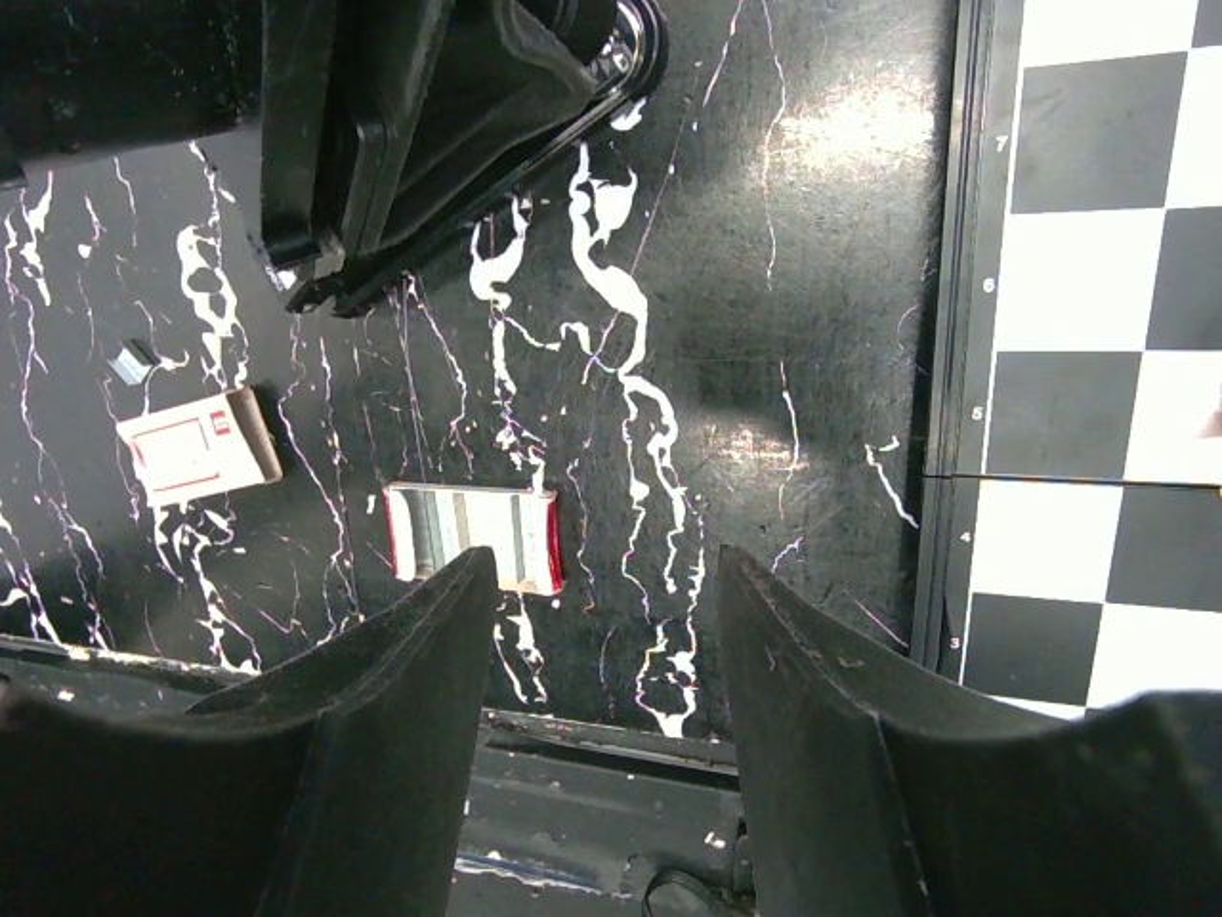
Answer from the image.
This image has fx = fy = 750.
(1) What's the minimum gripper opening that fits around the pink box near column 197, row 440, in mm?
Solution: 39 mm
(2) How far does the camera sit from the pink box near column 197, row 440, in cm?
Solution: 30.9 cm
